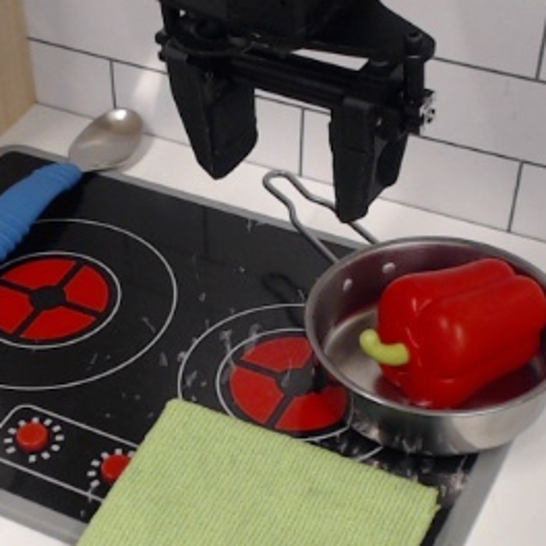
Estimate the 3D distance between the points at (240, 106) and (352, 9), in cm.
6.5
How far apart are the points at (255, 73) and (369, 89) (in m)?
0.045
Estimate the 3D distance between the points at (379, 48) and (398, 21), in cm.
1.5
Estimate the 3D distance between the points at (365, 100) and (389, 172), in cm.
4.7
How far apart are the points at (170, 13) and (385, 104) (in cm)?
8.4
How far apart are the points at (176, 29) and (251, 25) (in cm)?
4.3
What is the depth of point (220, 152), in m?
0.440
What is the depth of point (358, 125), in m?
0.383
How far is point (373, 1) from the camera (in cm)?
38.8
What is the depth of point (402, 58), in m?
0.367
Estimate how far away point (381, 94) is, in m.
0.380
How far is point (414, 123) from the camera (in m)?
0.382
